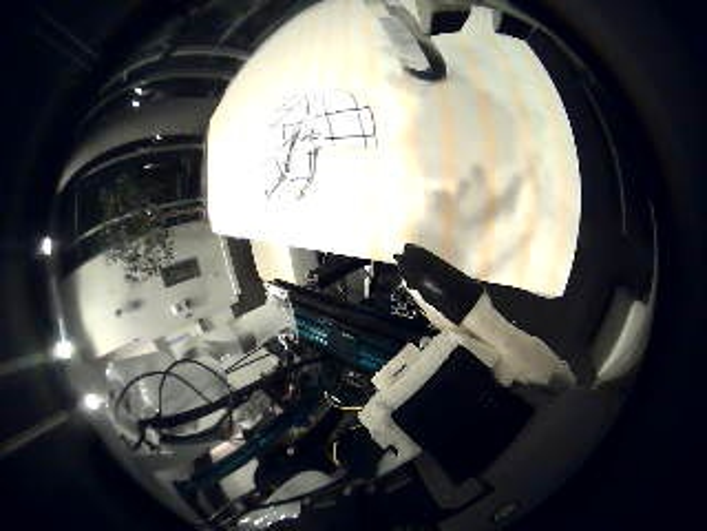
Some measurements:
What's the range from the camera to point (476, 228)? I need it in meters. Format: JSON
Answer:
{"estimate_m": 0.219}
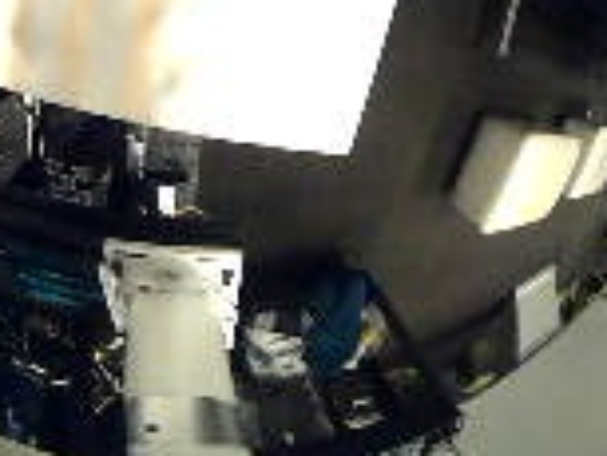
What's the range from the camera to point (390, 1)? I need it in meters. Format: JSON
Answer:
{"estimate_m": 0.228}
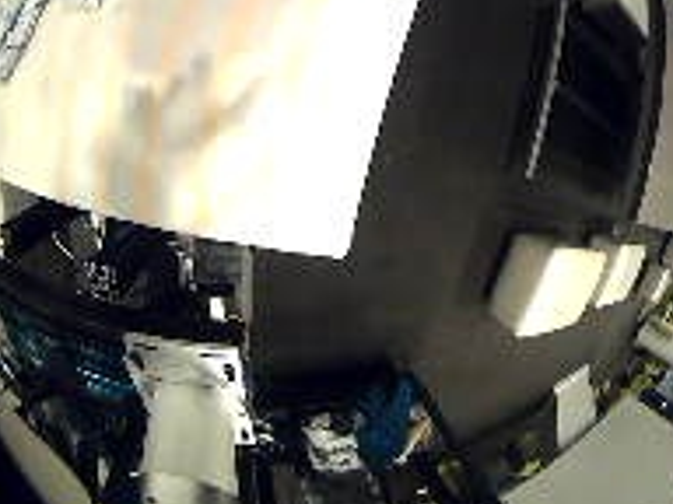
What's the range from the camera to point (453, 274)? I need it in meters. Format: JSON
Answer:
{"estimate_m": 1.124}
